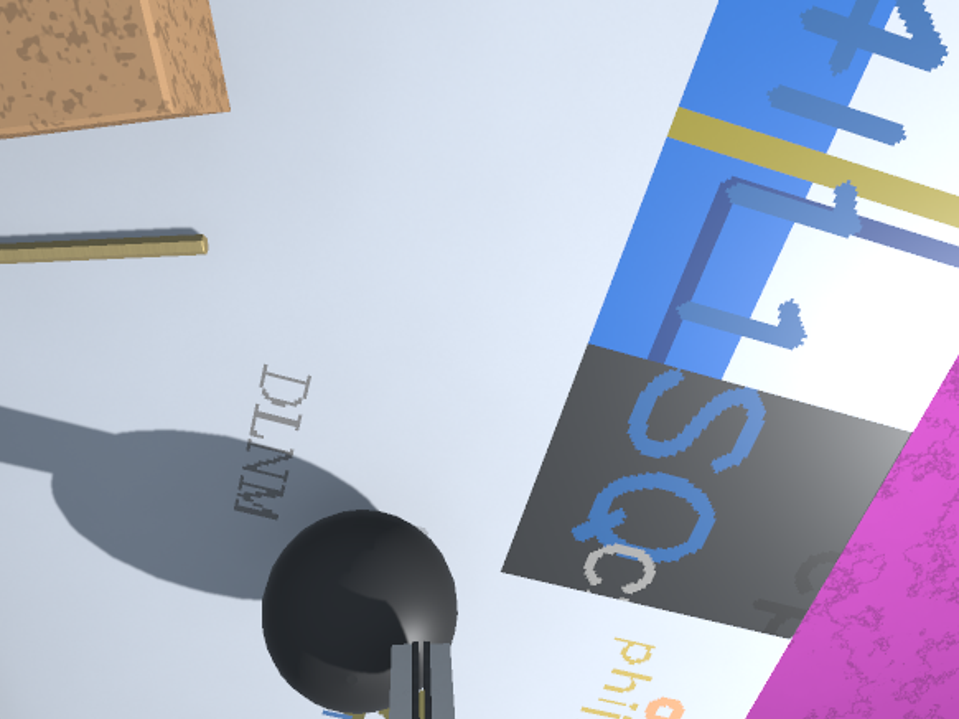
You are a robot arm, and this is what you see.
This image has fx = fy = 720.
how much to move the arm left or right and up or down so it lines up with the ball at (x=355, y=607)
12 millimetres left, 8 millimetres up
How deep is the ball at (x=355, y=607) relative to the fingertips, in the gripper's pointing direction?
about 5 millimetres
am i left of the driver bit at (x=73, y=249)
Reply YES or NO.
NO
